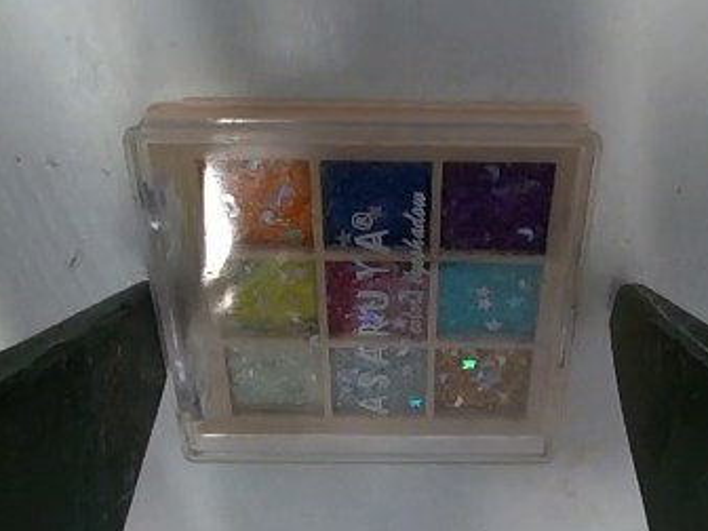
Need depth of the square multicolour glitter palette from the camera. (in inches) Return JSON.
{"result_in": 5.5}
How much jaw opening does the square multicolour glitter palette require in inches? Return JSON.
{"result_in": 2.9}
